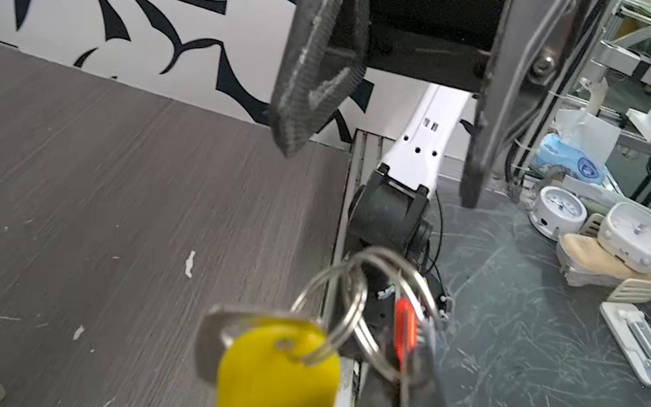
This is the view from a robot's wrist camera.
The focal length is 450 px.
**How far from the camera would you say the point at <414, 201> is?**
456 mm from the camera.

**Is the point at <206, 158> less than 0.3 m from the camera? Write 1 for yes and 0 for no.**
0

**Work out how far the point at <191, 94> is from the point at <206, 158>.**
That's roughly 203 mm.

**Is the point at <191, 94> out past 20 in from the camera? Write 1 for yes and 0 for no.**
1

